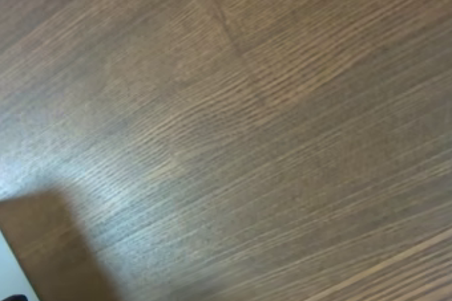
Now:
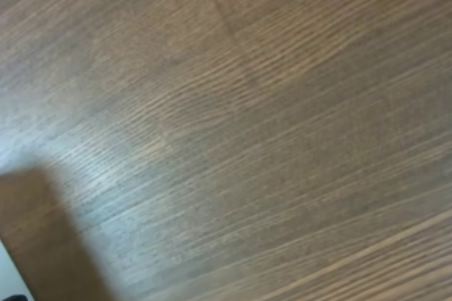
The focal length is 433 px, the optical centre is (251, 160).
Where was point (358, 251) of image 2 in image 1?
[370, 267]
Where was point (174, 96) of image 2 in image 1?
[185, 117]
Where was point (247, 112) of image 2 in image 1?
[257, 131]
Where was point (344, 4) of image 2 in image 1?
[349, 24]
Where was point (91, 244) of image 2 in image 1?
[105, 264]
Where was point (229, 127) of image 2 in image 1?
[239, 147]
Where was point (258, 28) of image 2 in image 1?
[265, 49]
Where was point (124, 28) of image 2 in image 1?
[135, 52]
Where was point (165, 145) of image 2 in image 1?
[176, 165]
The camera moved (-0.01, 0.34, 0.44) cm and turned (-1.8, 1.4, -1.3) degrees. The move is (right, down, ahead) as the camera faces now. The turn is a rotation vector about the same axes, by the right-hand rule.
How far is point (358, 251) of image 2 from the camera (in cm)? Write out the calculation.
In image 1: (370, 267)
Lens distortion: small
With the camera's turn undone = (370, 267) rotated by (1.8, -1.4, 1.3) degrees = (356, 255)
Parallax in y = 255 − 251 = 4 px, too small to triangulate
Depth by eye ≈ 28.3 cm
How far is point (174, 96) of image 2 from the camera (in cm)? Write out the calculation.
In image 1: (185, 117)
Lens distortion: small
With the camera's turn undone = (185, 117) rotated by (1.8, -1.4, 1.3) degrees = (175, 101)
Parallax in y = 101 − 96 = 5 px, too small to triangulate
Depth by eye ≈ 29.8 cm
